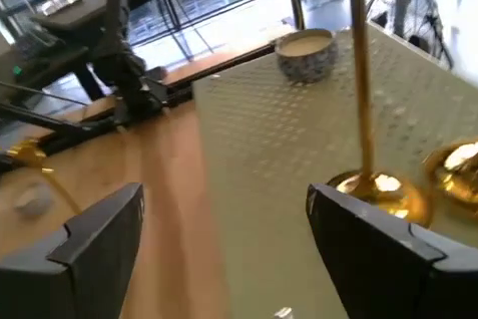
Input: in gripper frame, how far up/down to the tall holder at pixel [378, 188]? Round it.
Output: down 4 cm
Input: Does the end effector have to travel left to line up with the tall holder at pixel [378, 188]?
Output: no
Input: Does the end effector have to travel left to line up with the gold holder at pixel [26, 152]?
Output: yes
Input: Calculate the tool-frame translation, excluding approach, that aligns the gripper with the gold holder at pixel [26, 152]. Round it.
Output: left 21 cm, then down 9 cm
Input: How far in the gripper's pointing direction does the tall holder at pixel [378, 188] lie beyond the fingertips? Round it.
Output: roughly 8 cm
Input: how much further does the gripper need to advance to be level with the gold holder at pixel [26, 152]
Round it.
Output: roughly 24 cm
